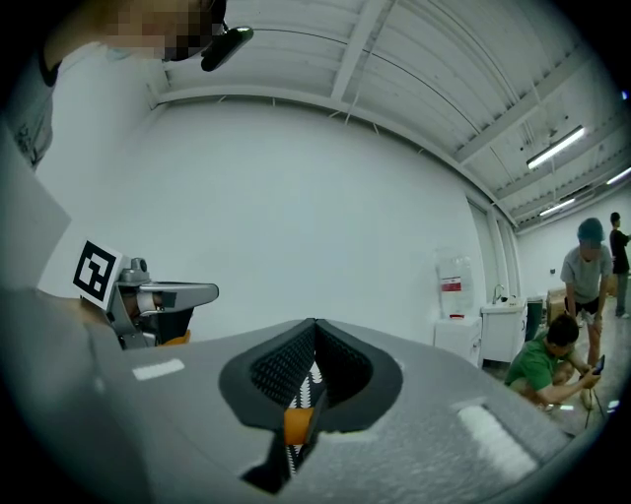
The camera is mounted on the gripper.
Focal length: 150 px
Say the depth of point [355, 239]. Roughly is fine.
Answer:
885 millimetres
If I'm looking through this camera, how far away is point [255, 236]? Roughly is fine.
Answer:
760 millimetres
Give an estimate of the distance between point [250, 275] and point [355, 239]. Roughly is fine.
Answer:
622 millimetres
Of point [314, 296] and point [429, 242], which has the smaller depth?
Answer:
point [314, 296]
